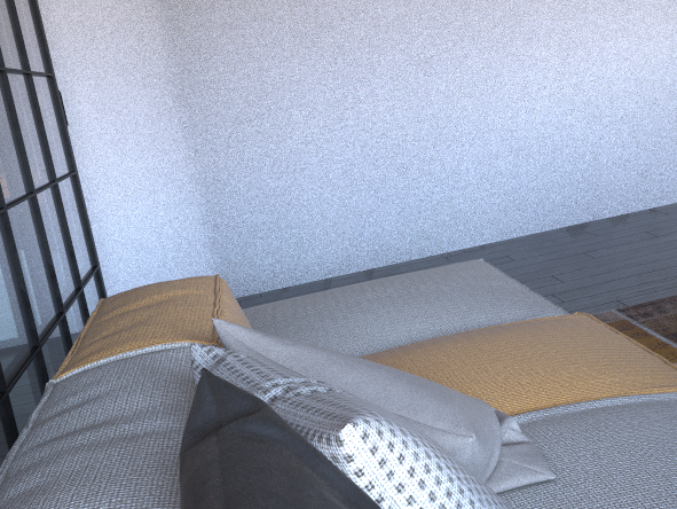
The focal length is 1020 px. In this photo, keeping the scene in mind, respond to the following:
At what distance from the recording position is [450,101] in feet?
16.9

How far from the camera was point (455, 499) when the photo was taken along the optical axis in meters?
0.90

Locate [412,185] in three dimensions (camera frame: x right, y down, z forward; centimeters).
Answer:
(38, -36, 519)

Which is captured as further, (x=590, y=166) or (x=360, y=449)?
(x=590, y=166)

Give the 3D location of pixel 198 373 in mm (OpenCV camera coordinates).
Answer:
(-161, 137, 1201)

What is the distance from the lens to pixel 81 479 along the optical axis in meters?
1.06

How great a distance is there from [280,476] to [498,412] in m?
0.81

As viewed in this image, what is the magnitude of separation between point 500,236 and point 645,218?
76 cm

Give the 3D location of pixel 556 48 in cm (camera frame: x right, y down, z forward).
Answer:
(113, -107, 516)

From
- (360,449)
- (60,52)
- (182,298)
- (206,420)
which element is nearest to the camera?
(360,449)

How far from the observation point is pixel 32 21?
3811mm

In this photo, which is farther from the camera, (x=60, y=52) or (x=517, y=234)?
(x=517, y=234)

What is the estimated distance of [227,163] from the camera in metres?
5.07

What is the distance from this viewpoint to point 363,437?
2.69ft

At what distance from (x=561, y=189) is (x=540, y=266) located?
90cm

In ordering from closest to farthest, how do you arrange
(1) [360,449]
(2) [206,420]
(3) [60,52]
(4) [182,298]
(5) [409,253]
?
1. (1) [360,449]
2. (2) [206,420]
3. (4) [182,298]
4. (3) [60,52]
5. (5) [409,253]

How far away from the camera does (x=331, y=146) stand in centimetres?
511

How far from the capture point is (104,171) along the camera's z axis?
5.01 metres

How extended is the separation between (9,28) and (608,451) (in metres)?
2.62

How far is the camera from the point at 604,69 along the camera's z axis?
205 inches

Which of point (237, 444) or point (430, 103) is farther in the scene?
point (430, 103)

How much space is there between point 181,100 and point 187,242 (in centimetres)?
70

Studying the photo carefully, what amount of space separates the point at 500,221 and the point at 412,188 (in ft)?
1.63
